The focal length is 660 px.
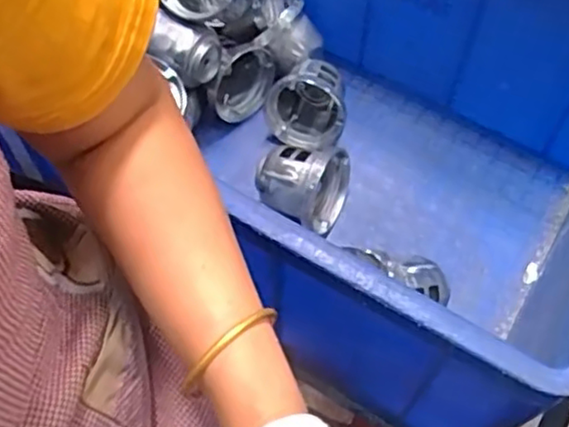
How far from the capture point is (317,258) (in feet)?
1.316

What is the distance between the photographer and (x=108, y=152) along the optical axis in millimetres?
339

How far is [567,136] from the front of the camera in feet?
2.426

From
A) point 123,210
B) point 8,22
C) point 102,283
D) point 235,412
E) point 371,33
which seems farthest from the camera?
point 371,33

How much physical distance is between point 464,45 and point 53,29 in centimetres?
56.5

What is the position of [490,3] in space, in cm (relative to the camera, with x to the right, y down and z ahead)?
(21.7, -22.0, 68.4)

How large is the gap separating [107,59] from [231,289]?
12.4cm

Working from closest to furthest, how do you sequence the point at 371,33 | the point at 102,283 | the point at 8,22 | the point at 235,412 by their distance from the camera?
the point at 8,22 < the point at 235,412 < the point at 102,283 < the point at 371,33

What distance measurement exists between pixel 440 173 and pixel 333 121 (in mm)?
142

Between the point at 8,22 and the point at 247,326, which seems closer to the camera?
the point at 8,22

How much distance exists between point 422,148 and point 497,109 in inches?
3.88

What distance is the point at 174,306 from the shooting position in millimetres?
328

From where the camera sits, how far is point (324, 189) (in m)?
0.736

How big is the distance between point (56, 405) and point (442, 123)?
59.7 centimetres

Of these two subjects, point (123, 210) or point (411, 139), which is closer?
point (123, 210)

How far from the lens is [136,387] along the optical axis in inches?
15.60

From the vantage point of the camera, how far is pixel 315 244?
1.324 feet

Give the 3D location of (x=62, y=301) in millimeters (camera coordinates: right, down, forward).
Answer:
(-128, 51, 390)

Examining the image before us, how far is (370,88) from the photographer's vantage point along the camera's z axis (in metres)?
0.832

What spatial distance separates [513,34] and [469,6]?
0.183 ft

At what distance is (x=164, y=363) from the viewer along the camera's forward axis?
0.435 metres

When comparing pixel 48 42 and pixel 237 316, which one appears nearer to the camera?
pixel 48 42

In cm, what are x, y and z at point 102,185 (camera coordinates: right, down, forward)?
(-9.1, -1.4, 33.8)
